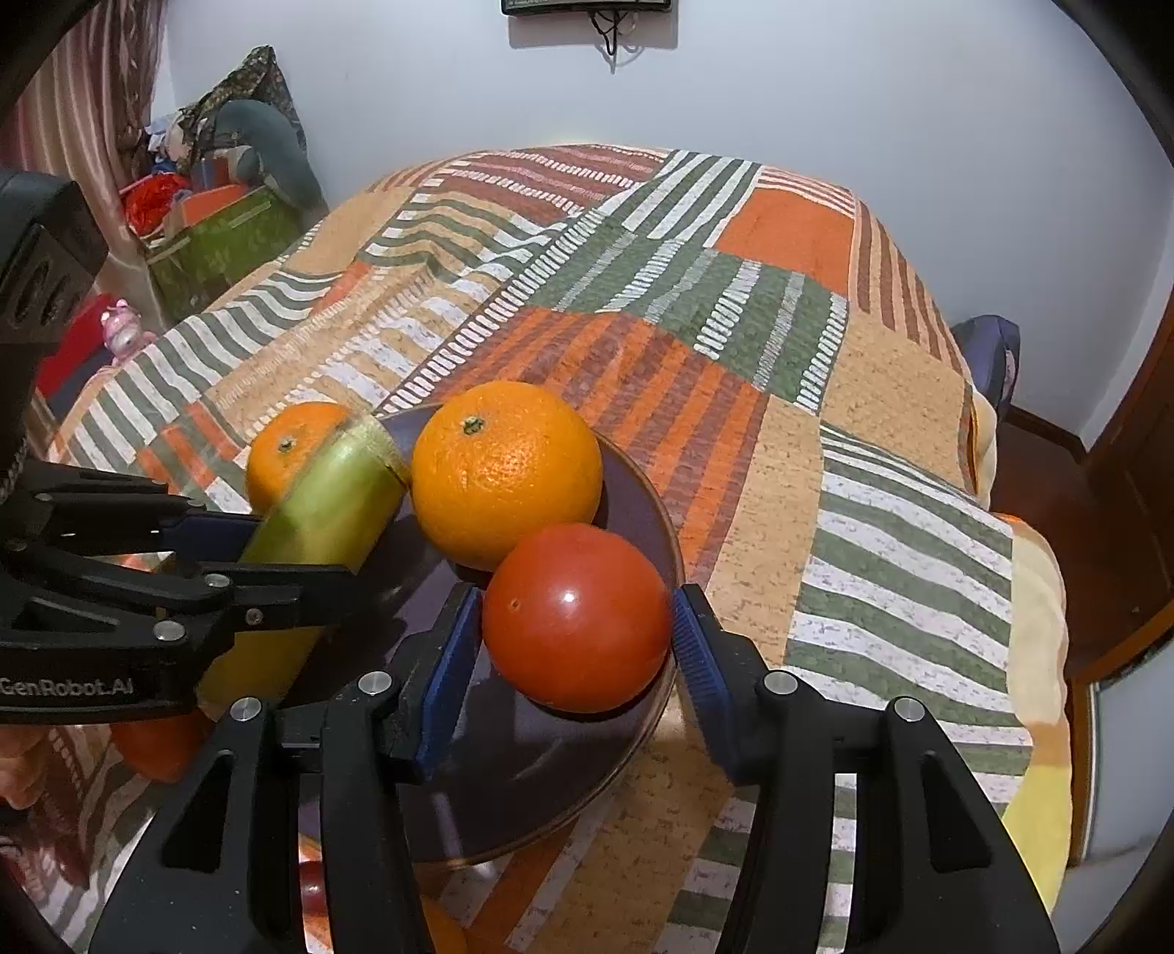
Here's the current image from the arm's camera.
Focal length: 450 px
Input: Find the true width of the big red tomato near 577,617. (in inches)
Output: 1.8
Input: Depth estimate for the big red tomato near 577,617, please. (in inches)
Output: 3.6
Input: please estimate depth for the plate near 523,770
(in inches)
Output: 4.2
